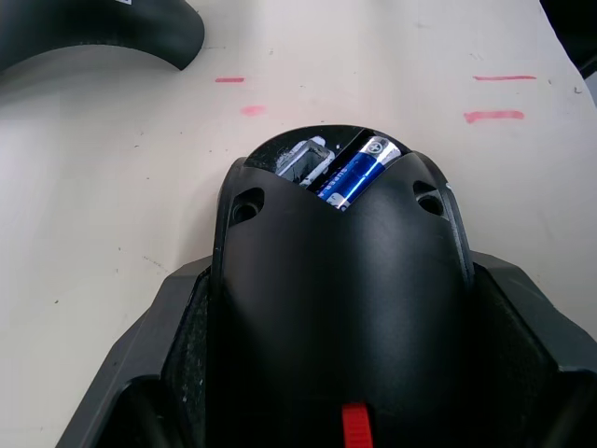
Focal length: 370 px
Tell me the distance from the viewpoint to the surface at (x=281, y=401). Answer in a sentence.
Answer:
The depth is 6.7 cm.
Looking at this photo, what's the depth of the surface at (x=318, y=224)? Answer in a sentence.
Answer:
It's roughly 7.9 cm from the lens.
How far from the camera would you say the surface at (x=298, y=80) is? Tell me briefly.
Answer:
Looks like 14.2 cm.
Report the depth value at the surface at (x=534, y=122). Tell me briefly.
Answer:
Somewhere near 12.8 cm.
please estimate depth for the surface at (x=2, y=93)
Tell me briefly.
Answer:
Depth: 14.1 cm.
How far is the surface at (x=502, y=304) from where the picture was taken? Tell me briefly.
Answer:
Roughly 6.8 cm from the viewpoint.
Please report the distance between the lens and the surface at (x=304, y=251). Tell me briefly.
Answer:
Maybe 7.7 cm.
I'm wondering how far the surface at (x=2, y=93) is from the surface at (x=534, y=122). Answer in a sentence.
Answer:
That's roughly 20.0 cm.
